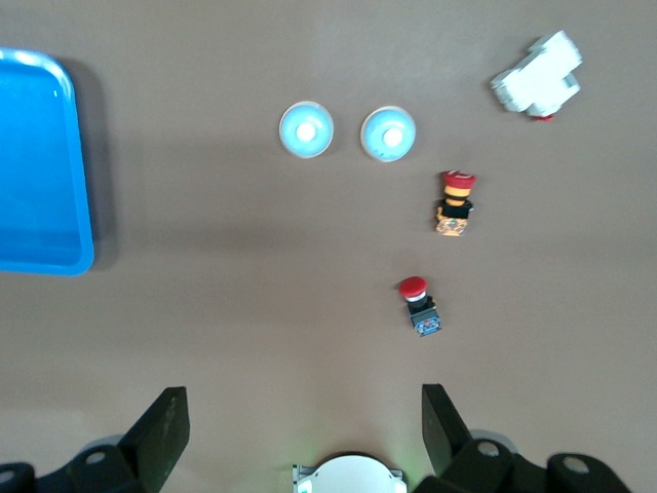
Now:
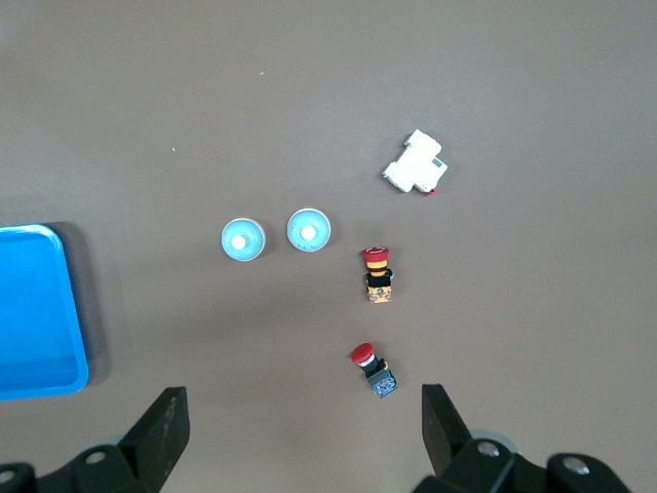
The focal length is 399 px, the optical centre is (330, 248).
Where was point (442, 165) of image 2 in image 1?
[574, 86]
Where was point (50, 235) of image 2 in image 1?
[59, 75]
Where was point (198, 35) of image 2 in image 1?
out of view
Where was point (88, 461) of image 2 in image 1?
on the gripper
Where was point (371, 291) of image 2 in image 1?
[443, 221]
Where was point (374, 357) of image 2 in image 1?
[424, 295]
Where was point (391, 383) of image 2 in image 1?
[435, 324]
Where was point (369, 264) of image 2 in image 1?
[448, 189]
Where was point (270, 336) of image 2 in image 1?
[313, 250]
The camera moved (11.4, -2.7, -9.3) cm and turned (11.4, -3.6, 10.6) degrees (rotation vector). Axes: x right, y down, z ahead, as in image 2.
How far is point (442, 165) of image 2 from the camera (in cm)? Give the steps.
In image 1: (574, 86)
Lens distortion: small
With the camera's turn undone = (574, 86) rotated by (-11.4, 3.6, -10.6) degrees = (565, 126)
Disparity in x = 565 - 442 = 123 px
Pixels from centre = 565 - 330 = 235 px
Depth = (focal length * move right - pixels from centre * move ahead) / disparity = (399 * 11.4 - 235 * (-9.3)) / 123 = (4548.6 - (-2185.5)) / 123 = 6734.1 / 123 = 54.7 cm
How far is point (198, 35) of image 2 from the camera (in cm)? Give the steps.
In image 1: out of view, so can't triangulate
Depth ≈ 55.0 cm
